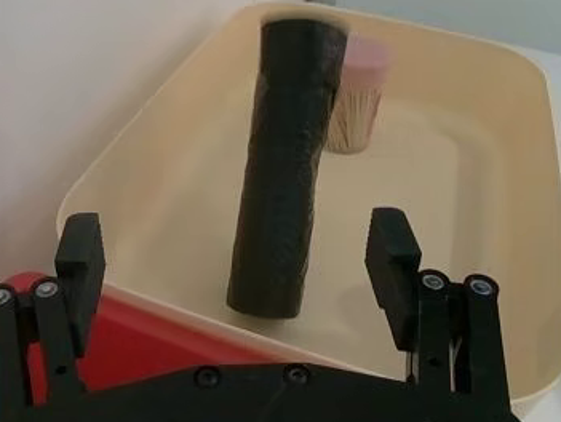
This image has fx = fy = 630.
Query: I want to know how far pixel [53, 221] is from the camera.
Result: 14.5 inches.
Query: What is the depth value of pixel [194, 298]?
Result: 15.3 inches.
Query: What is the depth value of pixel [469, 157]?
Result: 19.8 inches.
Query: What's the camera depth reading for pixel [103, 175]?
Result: 13.6 inches.
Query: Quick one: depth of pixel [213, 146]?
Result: 20.0 inches.
